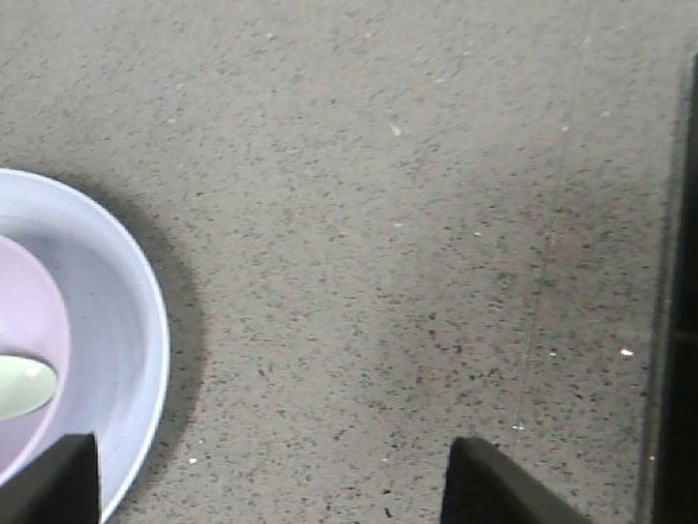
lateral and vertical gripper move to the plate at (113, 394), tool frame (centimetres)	left 7.7, down 8.7
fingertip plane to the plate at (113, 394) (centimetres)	19.8
